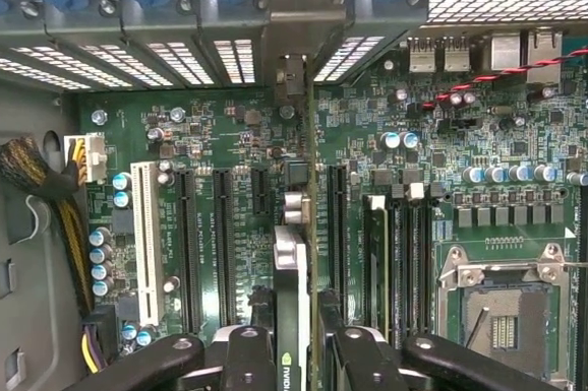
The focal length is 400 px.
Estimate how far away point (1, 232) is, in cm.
15.8
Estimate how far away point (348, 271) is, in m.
0.22
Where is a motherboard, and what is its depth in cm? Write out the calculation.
Position in the image: (439, 198)
Opposite edges: (93, 232), (581, 216)
Apparent size = √((581 − 93)² + (232 − 216)²) = 488 px
Real size ≈ 27.1 cm
Depth = focal length × real size ÷ apparent size = 400 × 27.1 ÷ 488 = 22.2 cm
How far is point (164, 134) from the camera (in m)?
0.22
